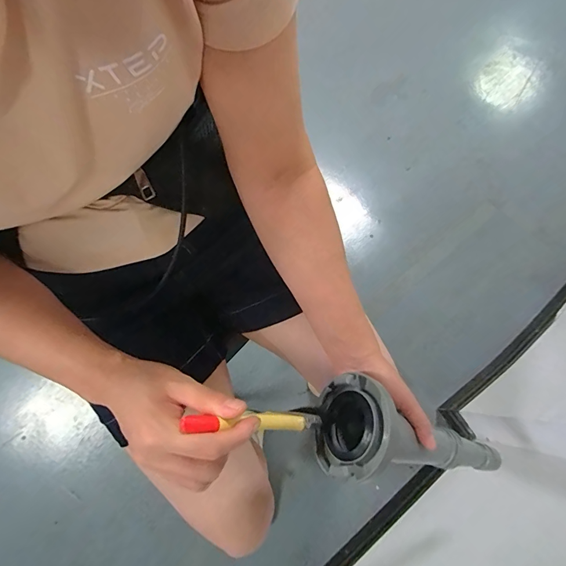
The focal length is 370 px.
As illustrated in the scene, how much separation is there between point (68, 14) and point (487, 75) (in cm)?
154.4

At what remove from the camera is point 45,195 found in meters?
0.25

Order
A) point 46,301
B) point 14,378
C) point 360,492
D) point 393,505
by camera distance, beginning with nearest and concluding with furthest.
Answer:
point 46,301
point 393,505
point 360,492
point 14,378

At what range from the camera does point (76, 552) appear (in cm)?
88.6

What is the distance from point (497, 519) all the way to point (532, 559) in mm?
71

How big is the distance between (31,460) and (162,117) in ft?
3.49

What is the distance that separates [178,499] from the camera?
0.44 meters

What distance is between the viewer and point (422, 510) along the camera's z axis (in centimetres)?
77.8

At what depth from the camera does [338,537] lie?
0.84 m

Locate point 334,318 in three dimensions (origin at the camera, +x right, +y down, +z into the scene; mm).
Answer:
(55, 38, 399)

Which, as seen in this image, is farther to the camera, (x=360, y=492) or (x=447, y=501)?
(x=360, y=492)

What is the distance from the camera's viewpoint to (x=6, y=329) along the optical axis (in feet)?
1.04

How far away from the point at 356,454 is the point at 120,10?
1.257 feet

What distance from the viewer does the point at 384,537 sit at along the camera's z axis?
0.78 metres

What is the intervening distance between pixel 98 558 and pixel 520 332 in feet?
3.98

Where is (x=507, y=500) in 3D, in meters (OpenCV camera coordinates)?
(0.420, 0.408, 0.700)

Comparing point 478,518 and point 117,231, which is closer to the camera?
point 117,231

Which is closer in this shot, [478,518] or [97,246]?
[97,246]

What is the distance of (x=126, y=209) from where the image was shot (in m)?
0.36

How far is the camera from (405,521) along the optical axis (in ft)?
2.57

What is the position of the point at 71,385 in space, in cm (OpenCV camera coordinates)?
(-18.3, 8.9, 32.3)

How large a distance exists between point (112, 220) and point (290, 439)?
0.77m

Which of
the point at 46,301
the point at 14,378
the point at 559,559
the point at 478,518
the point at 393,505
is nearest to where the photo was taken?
the point at 46,301
